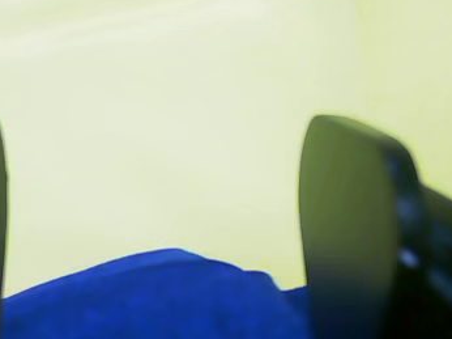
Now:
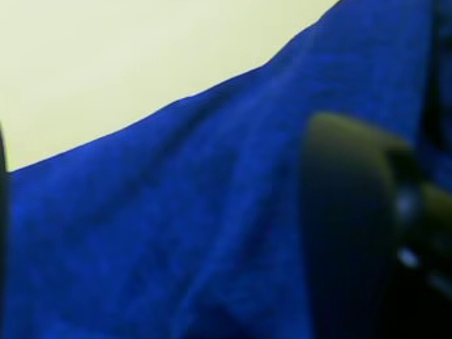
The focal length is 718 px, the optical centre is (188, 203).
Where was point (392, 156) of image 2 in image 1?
on the gripper
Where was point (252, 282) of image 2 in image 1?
out of view
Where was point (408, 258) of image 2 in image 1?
on the gripper
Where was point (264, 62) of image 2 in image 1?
out of view
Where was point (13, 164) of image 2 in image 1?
out of view
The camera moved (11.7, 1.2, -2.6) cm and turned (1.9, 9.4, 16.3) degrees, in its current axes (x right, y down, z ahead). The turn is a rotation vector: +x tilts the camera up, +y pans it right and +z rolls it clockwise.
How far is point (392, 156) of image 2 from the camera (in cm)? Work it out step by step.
In image 1: it moves with the camera, so can't triangulate
Depth by eye: about 8.8 cm
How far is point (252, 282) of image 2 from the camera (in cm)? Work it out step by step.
In image 1: out of view, so can't triangulate
Depth by eye: about 18.7 cm
